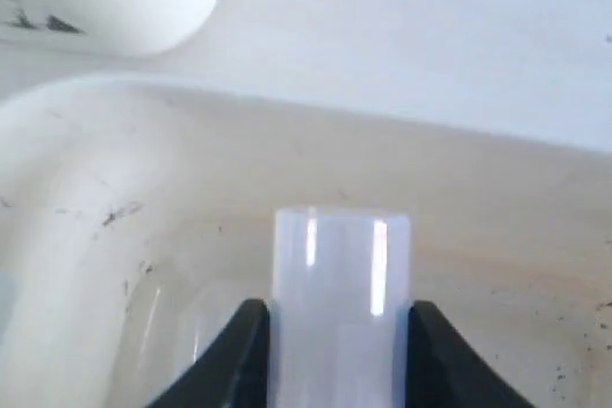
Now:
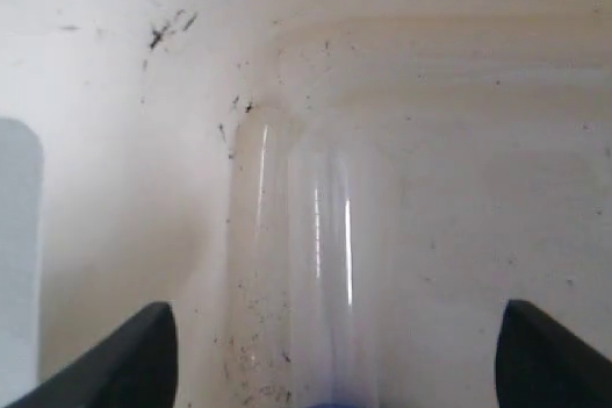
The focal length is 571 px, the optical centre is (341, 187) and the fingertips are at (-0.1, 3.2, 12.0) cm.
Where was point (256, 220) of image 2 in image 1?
[136, 365]
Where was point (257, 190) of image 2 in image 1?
[141, 340]
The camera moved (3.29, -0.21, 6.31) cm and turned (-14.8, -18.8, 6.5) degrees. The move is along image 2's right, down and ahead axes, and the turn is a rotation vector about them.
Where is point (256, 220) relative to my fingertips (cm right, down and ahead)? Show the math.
Same point in image 1: (136, 365)
Lens distortion: small
Without the rotation = (136, 365) rotated by (14.8, 18.8, -6.5) degrees = (348, 216)
Disparity in x = 348 − 256 = 92 px
Pixels from centre = 348 − 341 = 7 px
Depth = (focal length × move right − pixels from centre × move ahead) / disparity = (571 × 3.29 − 7 × 6.31) / 92 = (1878.59 − 44.17) / 92 = 1834.42 / 92 = 19.9 cm
Right of the camera = (x − centre x) × depth / focal length = (256 − 341) × 19.9 / 571 = -3.0 cm
Down from the camera = (y − centre y) × depth / focal length = (220 − 187) × 19.9 / 571 = 1.2 cm
From the fingertips = (right, down, depth) − fingertips = (-3.0, 1.2, 19.9) − (-0.1, 3.2, 12.0) = (-2.9, -2.0, 7.9) cm
Is that point where the fingertips would close? no
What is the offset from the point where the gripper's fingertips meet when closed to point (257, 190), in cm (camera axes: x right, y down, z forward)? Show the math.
Same point in image 1: (141, 340)
Lens distortion: small
Without the rotation = (141, 340) rotated by (14.8, 18.8, -6.5) degrees = (349, 194)
Disparity in x = 349 − 257 = 92 px
Pixels from centre = 349 − 341 = 8 px
Depth = (focal length × move right − pixels from centre × move ahead) / disparity = (571 × 3.29 − 8 × 6.31) / 92 = (1878.59 − 50.48) / 92 = 1828.11 / 92 = 19.9 cm
Right of the camera = (x − centre x) × depth / focal length = (257 − 341) × 19.9 / 571 = -2.9 cm
Down from the camera = (y − centre y) × depth / focal length = (190 − 187) × 19.9 / 571 = 0.1 cm
From the fingertips = (right, down, depth) − fingertips = (-2.9, 0.1, 19.9) − (-0.1, 3.2, 12.0) = (-2.8, -3.1, 7.9) cm
Is that point where the fingertips would close? no
